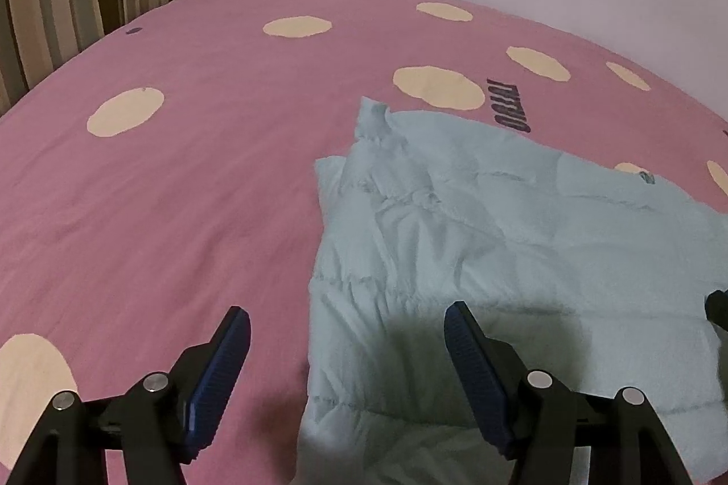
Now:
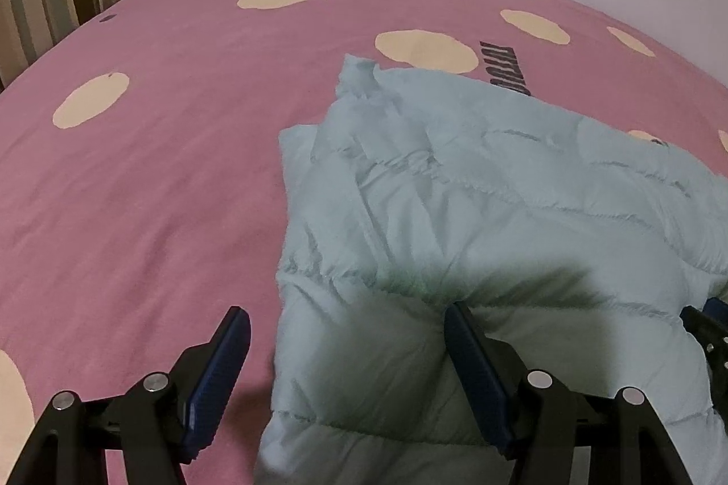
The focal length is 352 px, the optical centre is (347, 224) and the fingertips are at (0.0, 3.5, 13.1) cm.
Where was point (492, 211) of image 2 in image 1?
[479, 241]
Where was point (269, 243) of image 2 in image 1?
[305, 252]
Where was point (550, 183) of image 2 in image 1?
[531, 218]
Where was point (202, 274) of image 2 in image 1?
[248, 276]
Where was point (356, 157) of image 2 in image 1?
[372, 191]
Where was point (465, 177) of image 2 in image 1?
[456, 213]
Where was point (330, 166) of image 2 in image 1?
[351, 198]
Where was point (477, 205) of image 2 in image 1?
[467, 235]
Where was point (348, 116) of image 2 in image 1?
[365, 156]
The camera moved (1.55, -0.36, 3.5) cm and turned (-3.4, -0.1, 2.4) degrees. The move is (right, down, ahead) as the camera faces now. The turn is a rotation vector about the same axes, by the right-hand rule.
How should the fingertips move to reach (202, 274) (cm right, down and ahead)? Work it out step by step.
In image 1: (248, 276)
Lens distortion: too large to triangulate
Estimated depth ≈ 15.5 cm
Right of the camera ≈ -6.9 cm
Down from the camera ≈ 2.3 cm
Offset = (right, down, depth) - fingertips = (-6.9, 2.3, 15.5) - (0.0, 3.5, 13.1) = (-6.9, -1.2, 2.4) cm
Is that point where the fingertips would close? no
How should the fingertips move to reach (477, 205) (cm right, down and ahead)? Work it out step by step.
In image 1: (467, 235)
Lens distortion: small
Corrected for the turn = (467, 235) rotated by (3.4, 0.1, -2.4) degrees = (468, 209)
Shift in x = 468 - 477 = -9 px, too small to triangulate
Estimated depth ≈ 13.8 cm
Right of the camera ≈ 5.4 cm
Down from the camera ≈ -0.8 cm
Offset = (right, down, depth) - fingertips = (5.4, -0.8, 13.8) - (0.0, 3.5, 13.1) = (5.4, -4.3, 0.7) cm
Is that point where the fingertips would close? no
